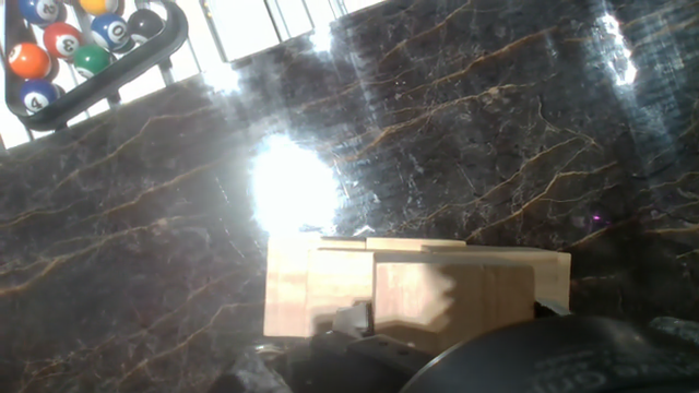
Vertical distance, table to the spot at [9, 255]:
0.0 cm
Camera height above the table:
35.6 cm
